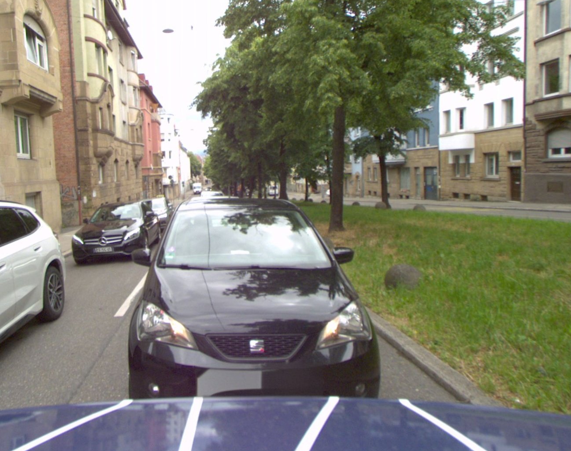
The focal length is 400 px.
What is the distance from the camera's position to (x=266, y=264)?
4214 millimetres

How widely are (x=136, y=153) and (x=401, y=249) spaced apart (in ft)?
95.9

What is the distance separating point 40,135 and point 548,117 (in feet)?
82.7

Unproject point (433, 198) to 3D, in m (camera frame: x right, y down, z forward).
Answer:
(11.51, -2.38, 36.67)

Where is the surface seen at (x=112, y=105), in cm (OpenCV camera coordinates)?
(-1103, -756, 2317)

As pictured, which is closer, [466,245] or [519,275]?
[519,275]

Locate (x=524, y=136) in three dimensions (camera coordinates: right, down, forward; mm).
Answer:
(13205, -5267, 26497)

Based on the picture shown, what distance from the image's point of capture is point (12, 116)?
467 inches

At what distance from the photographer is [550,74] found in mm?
25056

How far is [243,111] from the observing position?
52.1 feet

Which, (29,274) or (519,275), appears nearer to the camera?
(29,274)

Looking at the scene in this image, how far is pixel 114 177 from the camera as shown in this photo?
25759 millimetres

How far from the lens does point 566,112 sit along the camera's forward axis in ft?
76.0

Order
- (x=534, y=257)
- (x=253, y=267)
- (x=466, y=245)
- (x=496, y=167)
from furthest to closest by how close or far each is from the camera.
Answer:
1. (x=496, y=167)
2. (x=466, y=245)
3. (x=534, y=257)
4. (x=253, y=267)

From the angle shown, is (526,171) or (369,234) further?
(526,171)

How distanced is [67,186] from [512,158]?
26.7m

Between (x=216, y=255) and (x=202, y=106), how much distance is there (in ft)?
42.2

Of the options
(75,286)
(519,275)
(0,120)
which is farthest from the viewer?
(0,120)

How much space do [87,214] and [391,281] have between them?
19374mm

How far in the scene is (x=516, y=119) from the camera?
26.9 metres

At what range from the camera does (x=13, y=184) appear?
465 inches

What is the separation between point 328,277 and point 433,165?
34900mm

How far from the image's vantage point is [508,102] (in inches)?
1095
